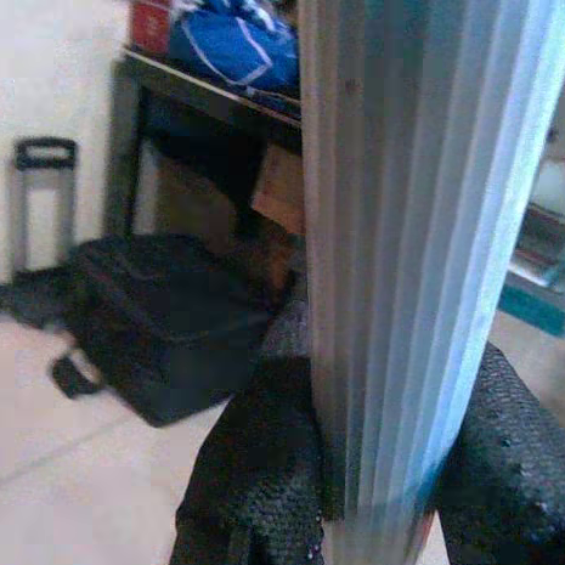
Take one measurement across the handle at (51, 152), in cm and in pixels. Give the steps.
True size ≈ 13.5 cm
Edges: (14, 154), (77, 151)
Size in pixels = √((77 - 14)² + (154 - 151)²) = 63 px
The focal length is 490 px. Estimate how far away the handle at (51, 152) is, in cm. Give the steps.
Distance = focal length · true size / size in pixels = 490 · 13.5 / 63 = 105.0 cm
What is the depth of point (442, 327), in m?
0.054
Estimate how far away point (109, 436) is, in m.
0.952
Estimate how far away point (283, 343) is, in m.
0.077
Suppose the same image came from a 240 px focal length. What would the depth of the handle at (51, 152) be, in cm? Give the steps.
Distance = focal length · true size / size in pixels = 240 · 13.5 / 63 = 51.4 cm
